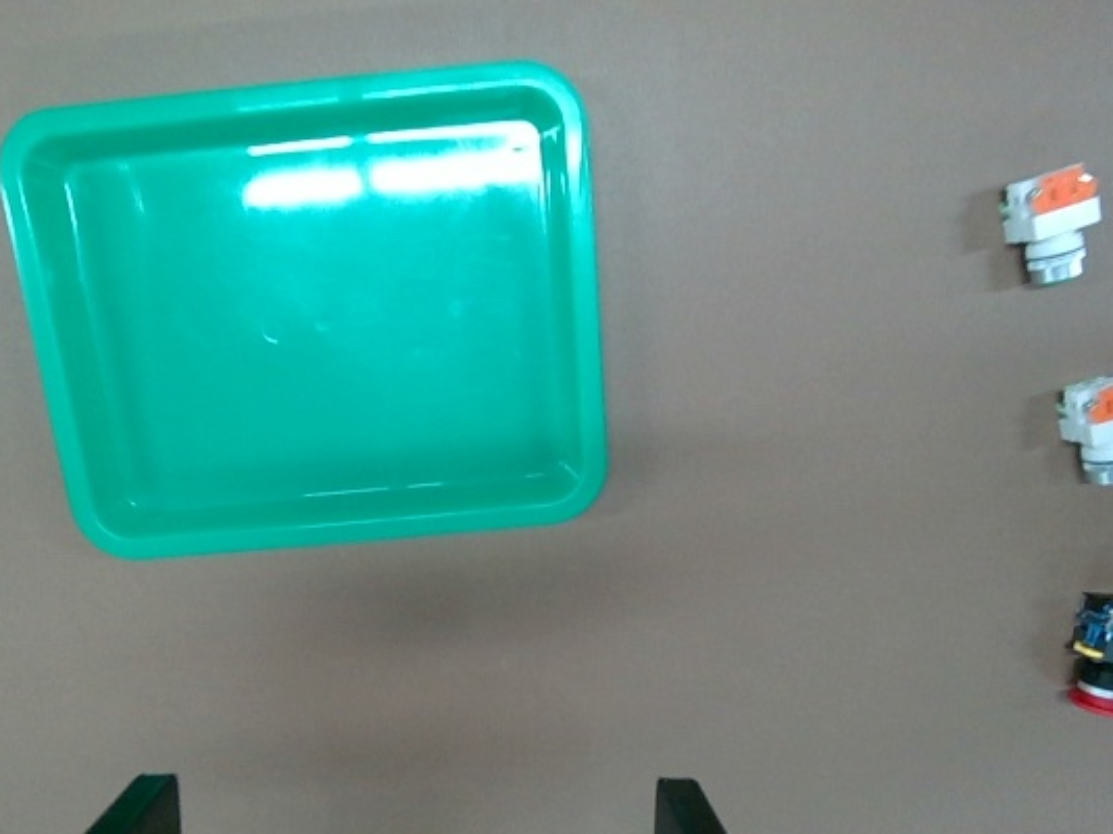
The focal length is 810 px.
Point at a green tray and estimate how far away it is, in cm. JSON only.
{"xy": [313, 295], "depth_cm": 49.1}
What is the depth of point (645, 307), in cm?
49.6
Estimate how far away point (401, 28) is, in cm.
45.9
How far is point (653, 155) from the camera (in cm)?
47.5
